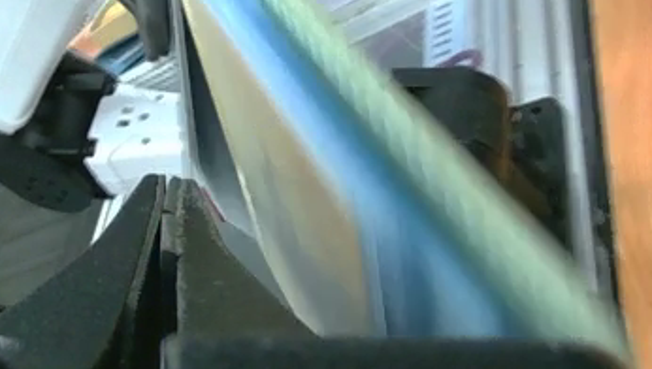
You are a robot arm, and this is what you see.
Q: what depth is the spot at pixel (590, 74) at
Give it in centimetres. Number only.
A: 61.0
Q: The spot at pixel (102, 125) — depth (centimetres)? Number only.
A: 51.7
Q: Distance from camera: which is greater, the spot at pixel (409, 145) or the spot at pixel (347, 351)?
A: spot at pixel (409, 145)
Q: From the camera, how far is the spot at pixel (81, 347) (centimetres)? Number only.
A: 7.2
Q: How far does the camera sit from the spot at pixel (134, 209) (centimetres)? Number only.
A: 11.9
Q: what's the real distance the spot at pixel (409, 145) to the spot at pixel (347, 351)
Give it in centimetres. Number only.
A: 4.3
